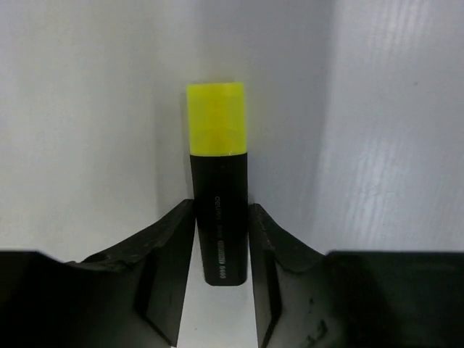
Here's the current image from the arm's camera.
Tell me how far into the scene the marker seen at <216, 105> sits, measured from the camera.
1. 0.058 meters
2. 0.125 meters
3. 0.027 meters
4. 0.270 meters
2

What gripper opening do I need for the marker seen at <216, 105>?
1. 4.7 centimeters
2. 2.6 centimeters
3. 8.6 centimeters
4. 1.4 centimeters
2

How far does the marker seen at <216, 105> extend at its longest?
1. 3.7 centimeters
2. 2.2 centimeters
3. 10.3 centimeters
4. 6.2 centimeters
3

